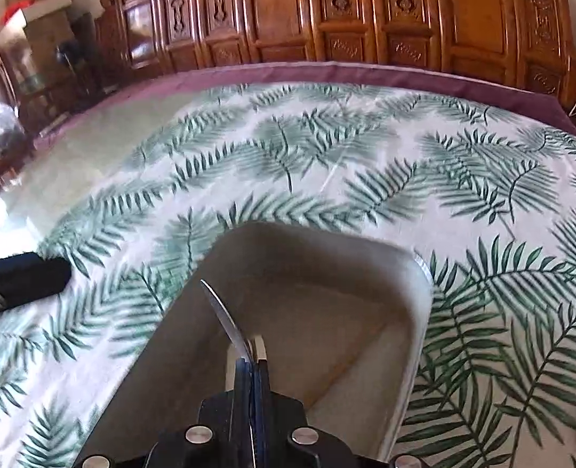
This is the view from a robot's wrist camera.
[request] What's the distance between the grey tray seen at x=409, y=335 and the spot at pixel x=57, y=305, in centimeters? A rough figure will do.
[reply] Close to 29 cm.
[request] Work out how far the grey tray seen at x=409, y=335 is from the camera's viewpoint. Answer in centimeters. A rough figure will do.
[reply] About 18 cm from the camera.
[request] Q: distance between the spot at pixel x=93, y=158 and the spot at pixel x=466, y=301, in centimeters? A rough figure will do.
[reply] Around 55 cm, point to point.
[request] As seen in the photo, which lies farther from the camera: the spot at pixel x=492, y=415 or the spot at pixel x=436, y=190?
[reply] The spot at pixel x=436, y=190, by depth.
